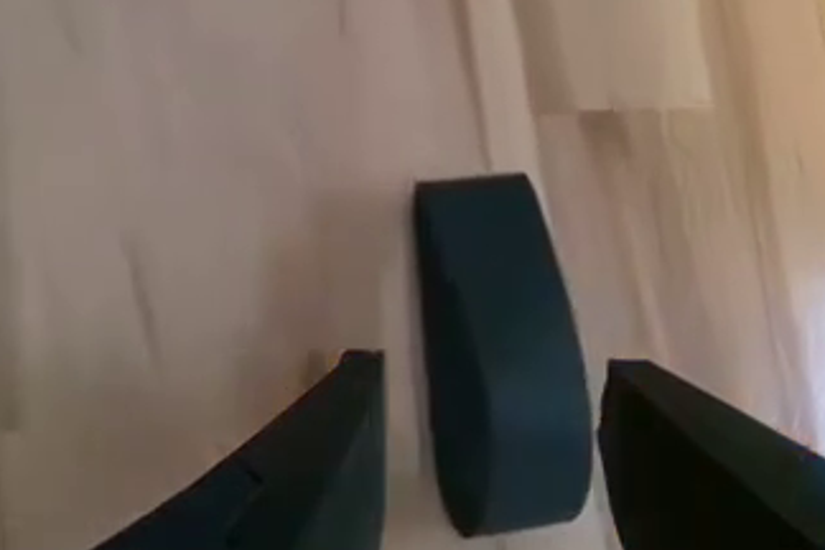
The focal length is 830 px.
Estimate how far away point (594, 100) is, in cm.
15.7
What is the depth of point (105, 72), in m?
0.12
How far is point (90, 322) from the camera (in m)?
0.12
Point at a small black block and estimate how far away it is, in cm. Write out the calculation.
Position in the image: (502, 390)
Edge pixels: (490, 175), (519, 530)
Size in the image = sqrt((519 - 490)^2 + (530 - 175)^2) = 356 px
Real size: about 5.5 cm
Distance from the camera = focal length * real size / size in the image = 830 * 5.5 / 356 = 12.8 cm
